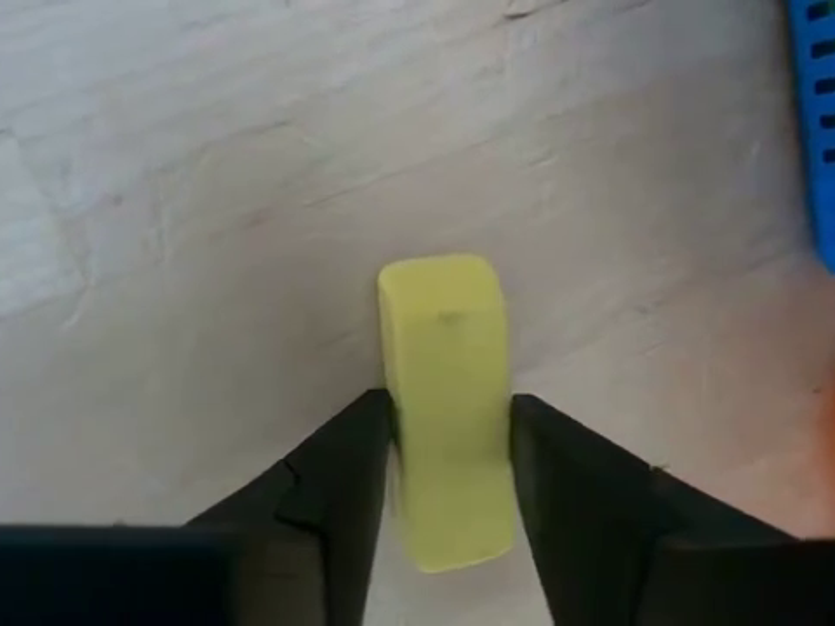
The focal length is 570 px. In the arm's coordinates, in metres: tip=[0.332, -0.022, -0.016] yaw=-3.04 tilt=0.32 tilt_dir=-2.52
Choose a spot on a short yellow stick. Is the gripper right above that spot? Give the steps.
Short yellow stick: pixel (442, 376)
Where the gripper would land: (445, 416)
Offset right in the image ≈ -0.005 m
Offset up in the image ≈ 0.013 m
Image right, in the arm's axes = (cos(yaw), sin(yaw)) = (cos(-3.04), sin(-3.04)) = (-0.995, -0.101)
Image up, in the arm's axes = (-sin(yaw), cos(yaw)) = (0.101, -0.995)
Move = offset right × image right + offset up × image up = -0.005 × (-0.995, -0.101) + 0.013 × (0.101, -0.995) = (0.006, -0.012) m
Target = tip + move = (0.332, -0.022) + (0.006, -0.012) = (0.338, -0.034) m
Length of the move = √(0.006² + (-0.012)²) = 0.013 m
Lined up (within 0.02 m)? 0.013 < 0.02, so yes
